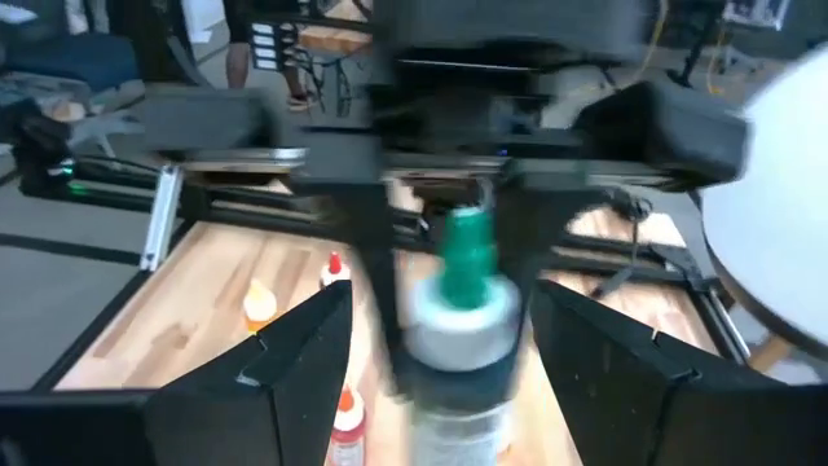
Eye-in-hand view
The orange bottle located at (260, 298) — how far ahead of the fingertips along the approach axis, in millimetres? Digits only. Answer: 256
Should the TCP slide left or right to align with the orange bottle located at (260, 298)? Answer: left
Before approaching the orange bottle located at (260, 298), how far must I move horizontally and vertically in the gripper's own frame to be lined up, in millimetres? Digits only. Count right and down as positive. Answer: [-156, 146]
